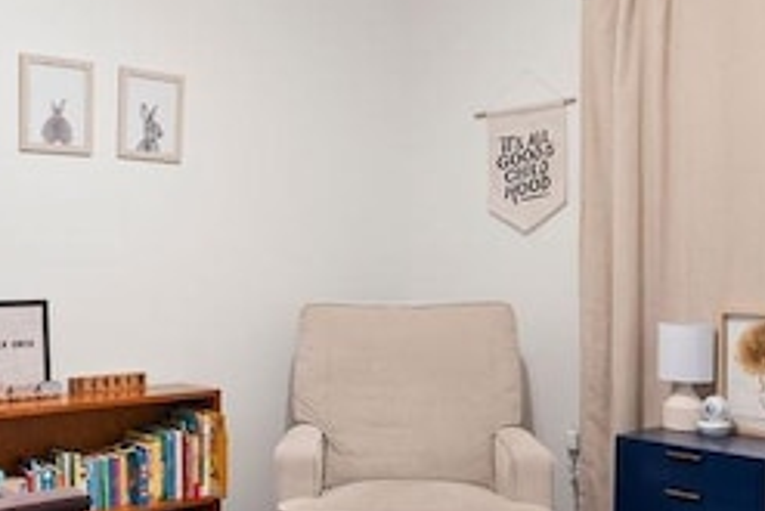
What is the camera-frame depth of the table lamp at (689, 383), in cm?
309.0
